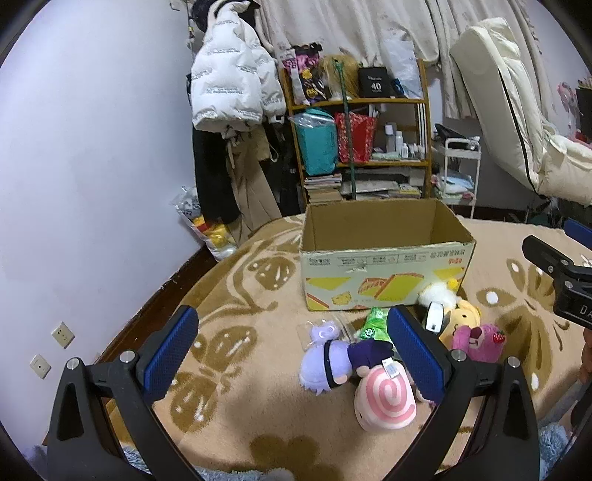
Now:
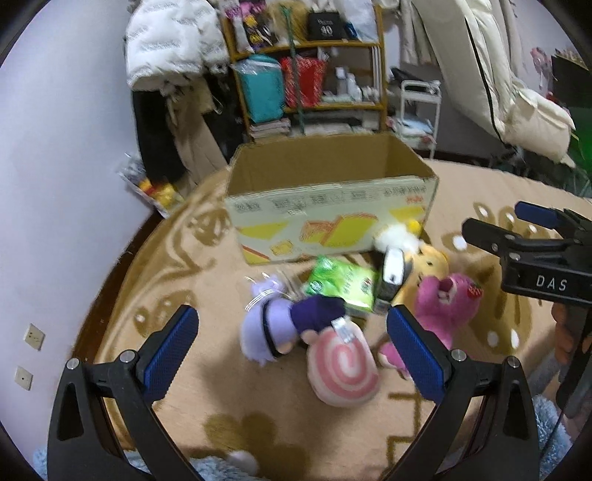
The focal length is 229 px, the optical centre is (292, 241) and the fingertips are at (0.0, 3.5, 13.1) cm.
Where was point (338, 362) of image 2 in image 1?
[384, 393]
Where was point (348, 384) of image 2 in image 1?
[390, 411]
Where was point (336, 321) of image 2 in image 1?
[385, 360]
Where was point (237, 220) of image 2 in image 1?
[307, 272]
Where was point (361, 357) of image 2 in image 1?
[403, 390]
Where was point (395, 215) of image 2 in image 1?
[438, 274]
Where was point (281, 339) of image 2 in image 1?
[338, 372]
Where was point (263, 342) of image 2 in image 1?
[322, 374]
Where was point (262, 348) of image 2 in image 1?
[320, 379]
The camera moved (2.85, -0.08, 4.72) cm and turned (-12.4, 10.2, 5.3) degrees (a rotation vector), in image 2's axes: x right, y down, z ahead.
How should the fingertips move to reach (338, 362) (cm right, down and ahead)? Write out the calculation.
In image 1: (384, 393)
Lens distortion: too large to triangulate
Estimated depth ≈ 16.5 cm
Right of the camera ≈ 3.7 cm
Down from the camera ≈ 9.8 cm
From the fingertips = (right, down, depth) − fingertips = (3.7, 9.8, 16.5) − (0.0, 3.5, 13.1) = (3.7, 6.3, 3.4) cm
Between the fingers? no
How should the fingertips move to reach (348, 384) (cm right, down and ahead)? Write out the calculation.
In image 1: (390, 411)
Lens distortion: too large to triangulate
Estimated depth ≈ 15.2 cm
Right of the camera ≈ 4.4 cm
Down from the camera ≈ 11.4 cm
From the fingertips = (right, down, depth) − fingertips = (4.4, 11.4, 15.2) − (0.0, 3.5, 13.1) = (4.4, 7.9, 2.1) cm
Between the fingers? no
